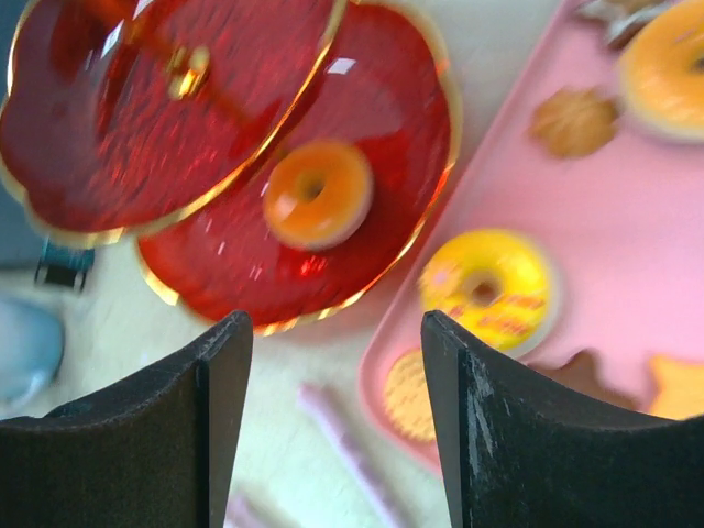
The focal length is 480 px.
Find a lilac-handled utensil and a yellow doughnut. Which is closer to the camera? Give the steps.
Lilac-handled utensil: pixel (314, 398), depth ≈ 28.9 cm
Yellow doughnut: pixel (488, 279), depth ≈ 23.6 cm
Comparison: 23.6 < 28.9
Answer: yellow doughnut
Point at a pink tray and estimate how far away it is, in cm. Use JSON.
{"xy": [660, 219], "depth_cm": 23.2}
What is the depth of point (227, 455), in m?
0.116
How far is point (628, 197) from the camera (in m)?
0.241
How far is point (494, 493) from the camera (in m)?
0.081
